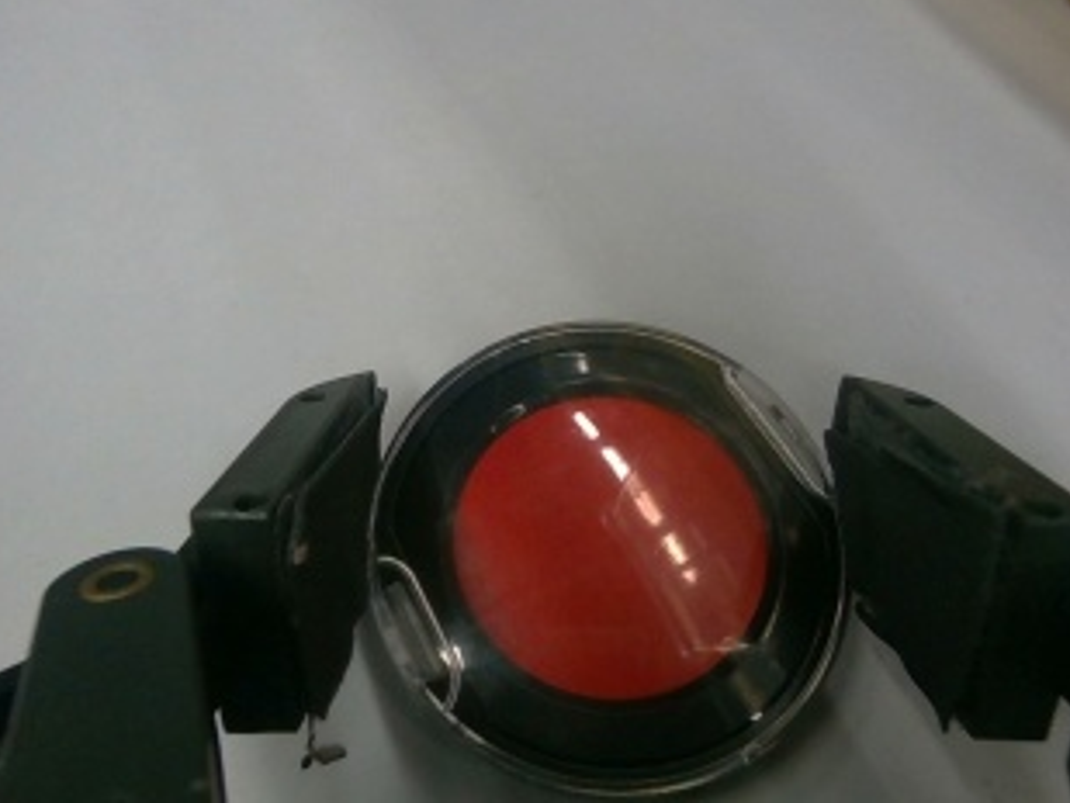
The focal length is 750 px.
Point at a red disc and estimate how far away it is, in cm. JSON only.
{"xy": [607, 520], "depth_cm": 8.4}
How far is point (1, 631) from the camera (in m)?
0.102
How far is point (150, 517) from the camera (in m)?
0.109
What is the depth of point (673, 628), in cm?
7.8
